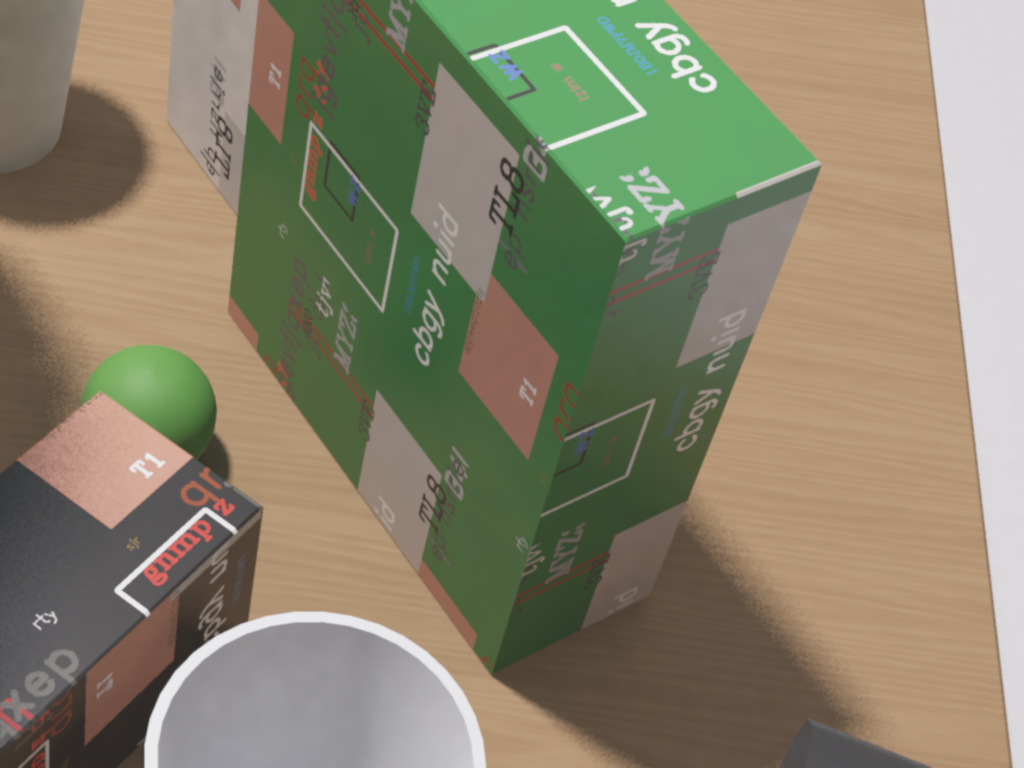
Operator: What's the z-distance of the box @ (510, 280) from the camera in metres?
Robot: Depth: 0.543 meters.
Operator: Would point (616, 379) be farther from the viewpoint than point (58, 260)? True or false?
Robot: False
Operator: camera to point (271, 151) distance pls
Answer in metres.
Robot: The depth is 0.638 meters.
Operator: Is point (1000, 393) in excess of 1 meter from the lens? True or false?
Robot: True
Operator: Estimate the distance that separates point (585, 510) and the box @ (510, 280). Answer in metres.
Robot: Approximately 0.082 meters.
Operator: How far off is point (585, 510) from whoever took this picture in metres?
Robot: Estimated at 0.590 meters.
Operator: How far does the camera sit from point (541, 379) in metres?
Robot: Close to 0.548 meters.
